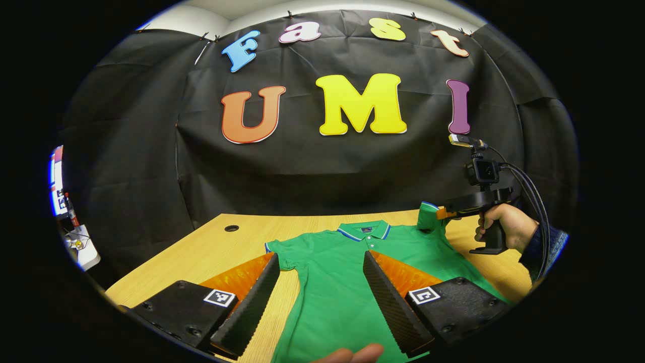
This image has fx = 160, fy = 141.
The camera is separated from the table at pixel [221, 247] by 37 centimeters.
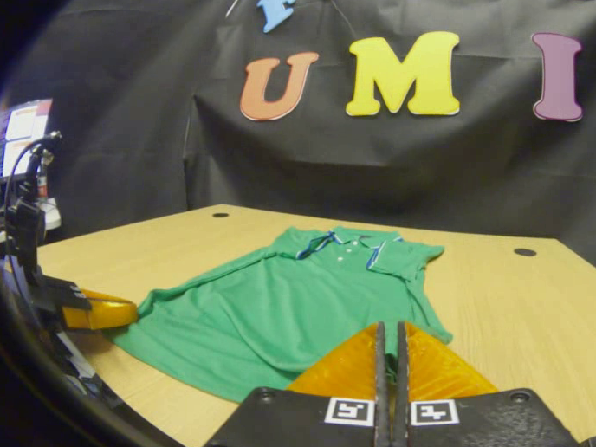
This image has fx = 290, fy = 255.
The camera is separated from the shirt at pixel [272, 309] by 37 centimeters.
